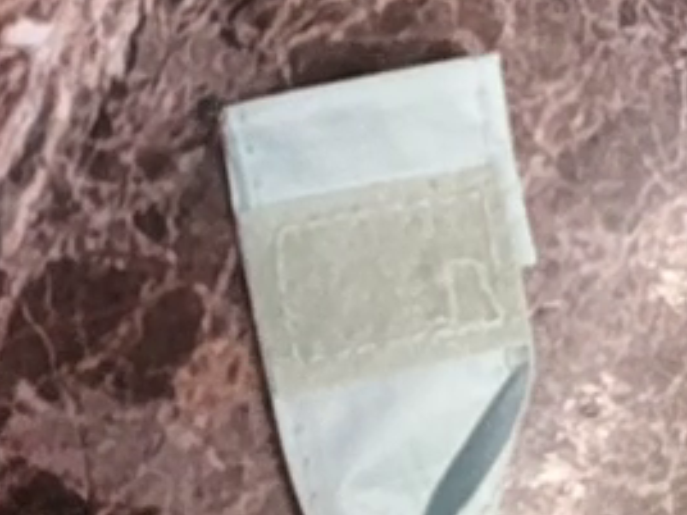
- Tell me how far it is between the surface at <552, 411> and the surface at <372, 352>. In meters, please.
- 0.023m
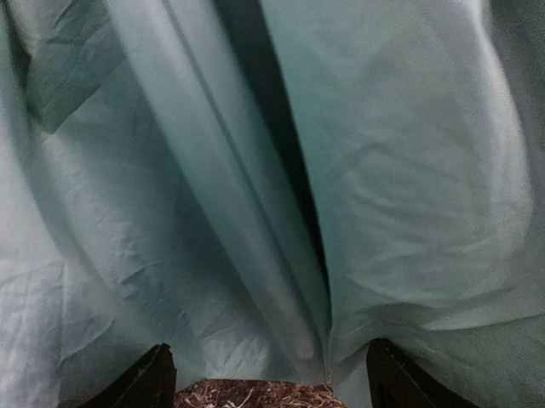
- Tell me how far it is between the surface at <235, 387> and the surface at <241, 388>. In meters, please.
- 0.012m
